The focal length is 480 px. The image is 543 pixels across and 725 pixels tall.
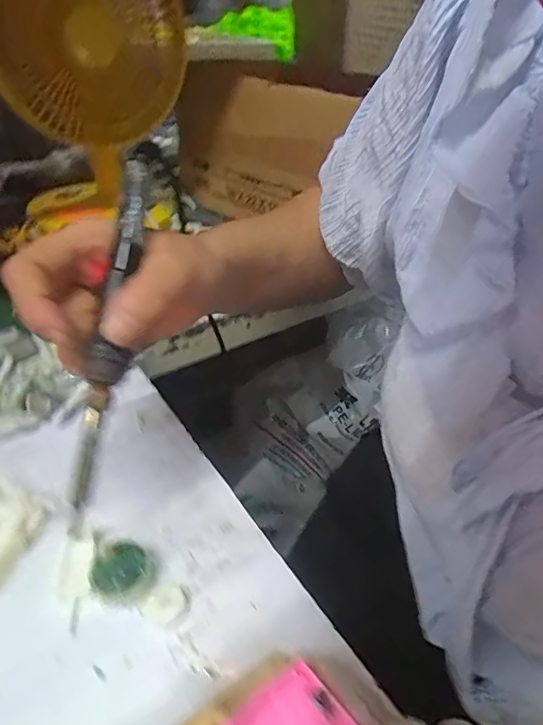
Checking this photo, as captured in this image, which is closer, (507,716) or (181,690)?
(181,690)

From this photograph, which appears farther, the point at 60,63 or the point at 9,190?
the point at 9,190

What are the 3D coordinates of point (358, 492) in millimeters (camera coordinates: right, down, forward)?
(86, 129, 476)

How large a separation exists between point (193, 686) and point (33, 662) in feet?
0.273

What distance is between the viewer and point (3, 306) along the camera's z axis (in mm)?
486

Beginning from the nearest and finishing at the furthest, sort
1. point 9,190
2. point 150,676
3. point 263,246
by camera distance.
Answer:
point 150,676, point 263,246, point 9,190

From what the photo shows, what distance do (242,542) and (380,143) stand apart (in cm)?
26.8

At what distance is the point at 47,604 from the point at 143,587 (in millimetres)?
53

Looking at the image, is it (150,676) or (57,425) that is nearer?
(150,676)

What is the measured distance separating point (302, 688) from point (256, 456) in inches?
25.37

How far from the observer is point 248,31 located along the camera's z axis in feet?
5.232

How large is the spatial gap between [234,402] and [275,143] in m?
0.439

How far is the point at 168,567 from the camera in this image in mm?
285

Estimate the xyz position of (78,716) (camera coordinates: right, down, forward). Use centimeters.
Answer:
(-9.2, 16.8, 22.8)

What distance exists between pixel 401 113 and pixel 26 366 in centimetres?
33.1

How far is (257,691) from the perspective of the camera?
206 mm

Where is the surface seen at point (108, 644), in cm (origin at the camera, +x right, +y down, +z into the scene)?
(-8.6, 14.8, 25.1)

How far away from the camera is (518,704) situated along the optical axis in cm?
26.2

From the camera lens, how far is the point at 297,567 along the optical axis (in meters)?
0.442

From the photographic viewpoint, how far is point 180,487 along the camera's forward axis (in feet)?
1.084

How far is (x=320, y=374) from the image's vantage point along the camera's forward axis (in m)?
0.829

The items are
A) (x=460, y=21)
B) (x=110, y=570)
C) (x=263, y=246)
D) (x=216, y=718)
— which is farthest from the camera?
(x=263, y=246)

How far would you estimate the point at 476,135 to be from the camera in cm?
19.1
